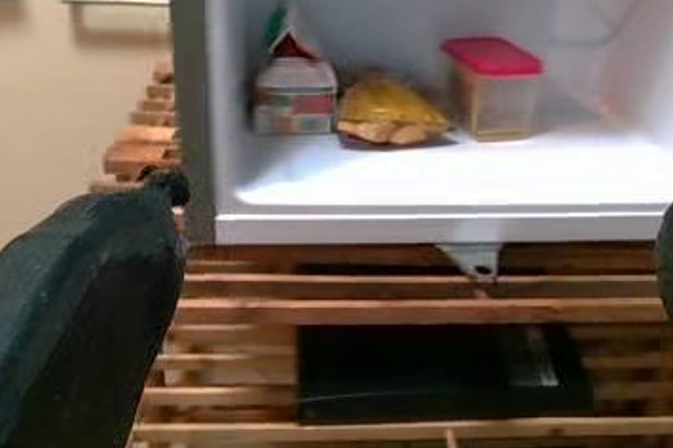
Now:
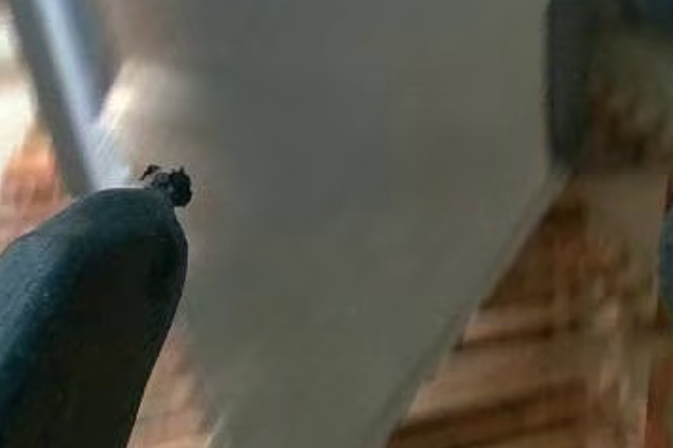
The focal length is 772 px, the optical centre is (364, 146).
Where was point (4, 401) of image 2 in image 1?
on the gripper
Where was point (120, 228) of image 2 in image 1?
on the gripper
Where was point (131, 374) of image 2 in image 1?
on the gripper
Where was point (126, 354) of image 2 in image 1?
on the gripper
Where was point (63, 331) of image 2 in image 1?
on the gripper
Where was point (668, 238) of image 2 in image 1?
on the gripper
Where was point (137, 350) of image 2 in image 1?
on the gripper
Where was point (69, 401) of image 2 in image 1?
on the gripper
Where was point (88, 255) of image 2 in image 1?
on the gripper
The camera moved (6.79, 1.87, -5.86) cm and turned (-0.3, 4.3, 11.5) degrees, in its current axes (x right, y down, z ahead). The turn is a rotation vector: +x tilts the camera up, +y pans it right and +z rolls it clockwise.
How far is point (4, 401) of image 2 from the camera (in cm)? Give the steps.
In image 1: it moves with the camera, so can't triangulate
Estimated depth ≈ 6.0 cm
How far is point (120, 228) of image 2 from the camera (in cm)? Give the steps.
In image 1: it moves with the camera, so can't triangulate
Estimated depth ≈ 8.3 cm
